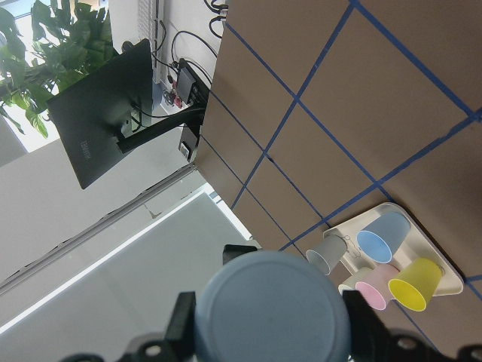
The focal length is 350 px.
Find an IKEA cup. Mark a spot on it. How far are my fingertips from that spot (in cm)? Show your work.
Where the fingertips would meet: at (268, 309), depth ≈ 16.0 cm
IKEA cup: at (412, 286), depth ≈ 64.2 cm
Forward = object depth - fingertip depth = 64.2 - 16.0 = 48.2 cm
Right of the fingertips ≈ 29.8 cm
Down from the fingertips ≈ 14.0 cm
Straight-line distance = √(forward² + right² + down²) = √(48.2² + 29.8² + 14.0²) = 58.4 cm
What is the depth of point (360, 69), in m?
0.575
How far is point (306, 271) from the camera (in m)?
0.132
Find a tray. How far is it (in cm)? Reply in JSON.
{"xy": [417, 245], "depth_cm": 69.2}
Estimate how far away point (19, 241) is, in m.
2.192
